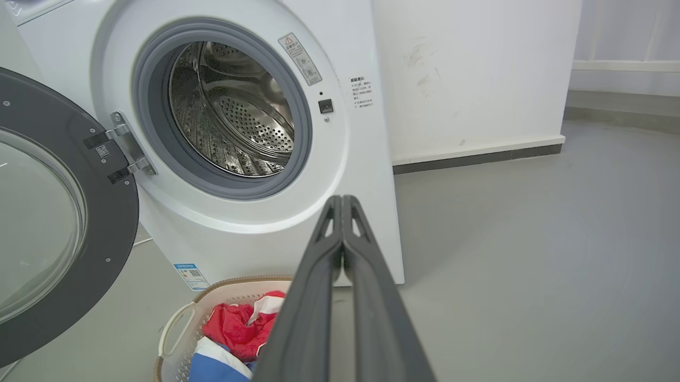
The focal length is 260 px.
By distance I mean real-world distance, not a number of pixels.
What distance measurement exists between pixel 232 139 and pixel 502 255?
0.91m

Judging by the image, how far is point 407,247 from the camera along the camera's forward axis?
788mm

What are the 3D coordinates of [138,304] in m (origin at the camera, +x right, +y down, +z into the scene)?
(-0.630, 0.376, 0.803)

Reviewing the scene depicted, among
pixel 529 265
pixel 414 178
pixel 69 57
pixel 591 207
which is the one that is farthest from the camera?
pixel 414 178

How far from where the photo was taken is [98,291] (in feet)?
1.56

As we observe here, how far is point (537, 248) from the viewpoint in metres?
0.68

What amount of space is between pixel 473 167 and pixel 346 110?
33.21 inches

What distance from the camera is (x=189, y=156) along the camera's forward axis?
1.915 ft

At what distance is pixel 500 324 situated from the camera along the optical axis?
1.775 feet

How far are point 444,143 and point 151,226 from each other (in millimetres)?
1025

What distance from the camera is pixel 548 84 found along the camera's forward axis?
91.4 centimetres

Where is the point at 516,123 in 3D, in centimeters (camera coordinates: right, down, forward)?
(69.0, -24.5, 99.4)

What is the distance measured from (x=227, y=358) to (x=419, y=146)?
37.35 inches

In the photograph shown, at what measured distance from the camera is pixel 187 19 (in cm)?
40.1

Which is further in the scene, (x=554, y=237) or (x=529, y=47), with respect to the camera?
(x=529, y=47)

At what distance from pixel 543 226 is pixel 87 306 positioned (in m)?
1.10

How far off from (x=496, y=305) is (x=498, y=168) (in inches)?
25.07

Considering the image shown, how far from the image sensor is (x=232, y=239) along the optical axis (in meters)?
0.61

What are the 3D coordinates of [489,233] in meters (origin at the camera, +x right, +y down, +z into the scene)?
(0.447, 0.140, 0.763)

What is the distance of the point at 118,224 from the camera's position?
0.50 meters

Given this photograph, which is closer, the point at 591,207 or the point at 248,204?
the point at 248,204

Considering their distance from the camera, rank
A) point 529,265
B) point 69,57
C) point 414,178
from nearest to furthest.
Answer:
1. point 69,57
2. point 529,265
3. point 414,178

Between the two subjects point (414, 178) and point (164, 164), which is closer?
point (164, 164)
